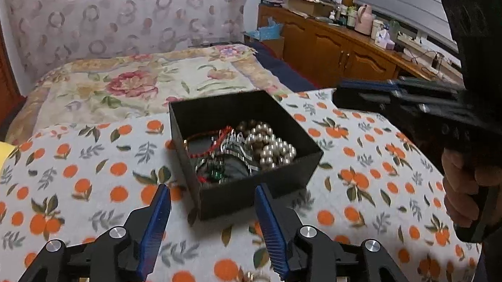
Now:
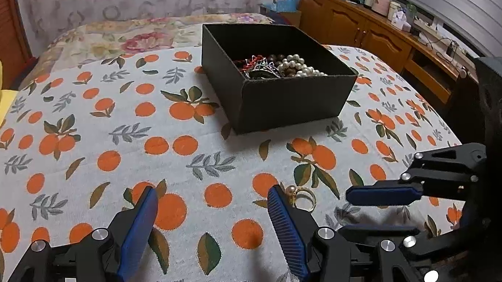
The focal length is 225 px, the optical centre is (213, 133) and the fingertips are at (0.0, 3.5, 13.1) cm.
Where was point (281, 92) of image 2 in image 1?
[240, 185]
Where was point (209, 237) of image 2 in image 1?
out of view
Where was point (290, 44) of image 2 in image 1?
[260, 109]
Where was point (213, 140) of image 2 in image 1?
[180, 227]
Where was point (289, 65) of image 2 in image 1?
[256, 140]
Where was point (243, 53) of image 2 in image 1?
[212, 125]
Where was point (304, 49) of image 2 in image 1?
[274, 117]
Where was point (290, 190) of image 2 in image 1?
[246, 276]
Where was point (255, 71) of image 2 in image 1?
[219, 154]
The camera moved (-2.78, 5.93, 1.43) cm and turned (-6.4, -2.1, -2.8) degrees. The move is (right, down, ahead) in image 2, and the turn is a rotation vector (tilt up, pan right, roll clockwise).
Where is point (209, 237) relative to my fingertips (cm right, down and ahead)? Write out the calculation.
Match in image 1: out of view, so can't triangulate
Estimated depth: about 13.5 cm
Right of the camera: about -0.2 cm
Down from the camera: about 6.8 cm
From the fingertips = (right, down, depth) - fingertips = (-0.2, 6.8, 13.5) - (0.0, 3.5, 13.1) = (-0.2, 3.3, 0.4) cm
Between the fingers? no
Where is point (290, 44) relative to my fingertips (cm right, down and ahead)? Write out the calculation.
Match in image 1: (260, 109)
Lens distortion: too large to triangulate
Estimated depth: about 27.8 cm
Right of the camera: about 10.5 cm
Down from the camera: about -12.1 cm
From the fingertips = (right, down, depth) - fingertips = (10.5, -12.1, 27.8) - (0.0, 3.5, 13.1) = (10.5, -15.6, 14.7) cm
Between the fingers? no
